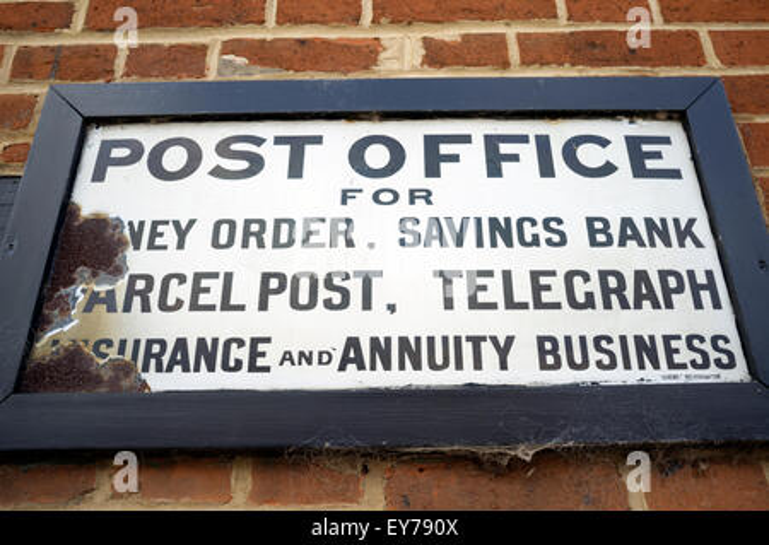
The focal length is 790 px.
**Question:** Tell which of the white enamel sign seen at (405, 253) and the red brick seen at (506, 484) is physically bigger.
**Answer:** The white enamel sign.

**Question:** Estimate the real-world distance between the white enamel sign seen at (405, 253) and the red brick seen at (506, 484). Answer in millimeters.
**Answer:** About 244 mm.

